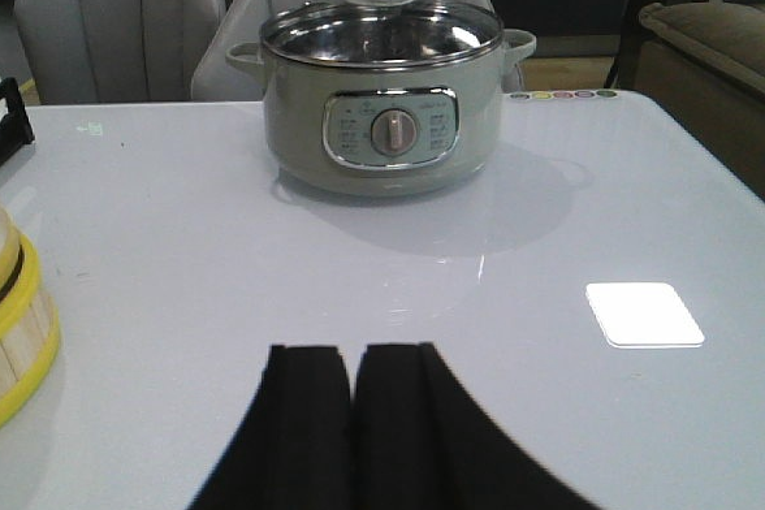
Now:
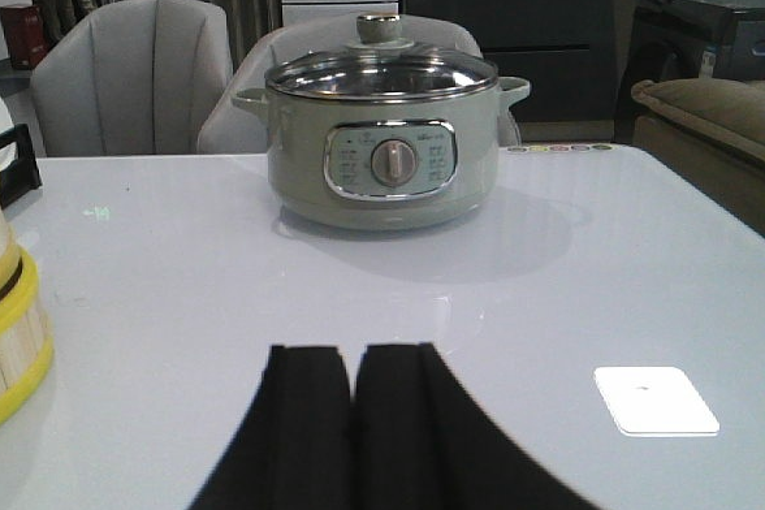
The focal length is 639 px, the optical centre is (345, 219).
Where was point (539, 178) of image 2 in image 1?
[541, 131]
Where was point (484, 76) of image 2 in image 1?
[489, 34]
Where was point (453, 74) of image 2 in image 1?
[457, 34]
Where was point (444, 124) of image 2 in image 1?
[446, 91]
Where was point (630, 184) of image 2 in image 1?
[633, 137]
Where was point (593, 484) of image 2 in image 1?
[584, 478]
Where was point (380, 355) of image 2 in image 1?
on the gripper
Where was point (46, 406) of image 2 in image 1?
[56, 395]
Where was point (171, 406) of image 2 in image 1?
[178, 395]
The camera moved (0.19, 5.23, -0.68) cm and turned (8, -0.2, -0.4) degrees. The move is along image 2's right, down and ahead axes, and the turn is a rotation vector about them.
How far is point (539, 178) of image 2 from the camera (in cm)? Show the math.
In image 1: (541, 131)
Lens distortion: small
Corrected for the turn = (541, 131) rotated by (-8, 0.2, 0.4) degrees = (542, 222)
Disparity in y = 222 − 178 = 44 px
Pixels from centre = 222 − 219 = 3 px
Depth = (focal length × move down − pixels from centre × move ahead) / disparity = (639 × 5.23 − 3 × (-0.68)) / 44 = (3341.97 − (-2.04)) / 44 = 3344.01 / 44 = 76.0 cm
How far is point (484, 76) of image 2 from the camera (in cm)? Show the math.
In image 1: (489, 34)
Lens distortion: small
Corrected for the turn = (489, 34) rotated by (-8, 0.2, 0.4) degrees = (488, 128)
Disparity in y = 128 − 76 = 52 px
Pixels from centre = 128 − 219 = -91 px
Depth = (focal length × move down − pixels from centre × move ahead) / disparity = (639 × 5.23 − (-91) × (-0.68)) / 52 = (3341.97 − 61.88) / 52 = 3280.09 / 52 = 63.1 cm
